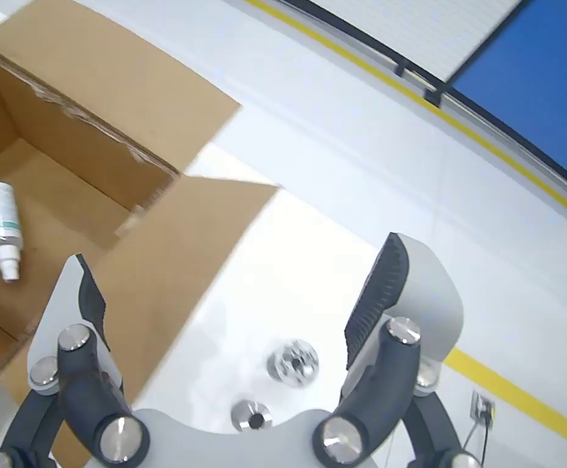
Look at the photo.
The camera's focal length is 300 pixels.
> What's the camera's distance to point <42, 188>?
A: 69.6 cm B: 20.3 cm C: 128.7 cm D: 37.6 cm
D
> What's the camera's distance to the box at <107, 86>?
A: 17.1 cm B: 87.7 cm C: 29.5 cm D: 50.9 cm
C
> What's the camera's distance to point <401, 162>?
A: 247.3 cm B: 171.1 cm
B
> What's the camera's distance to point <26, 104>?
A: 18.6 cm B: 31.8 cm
B
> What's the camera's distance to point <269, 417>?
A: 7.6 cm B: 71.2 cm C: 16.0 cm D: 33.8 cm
D
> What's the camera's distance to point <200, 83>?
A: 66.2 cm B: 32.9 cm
B
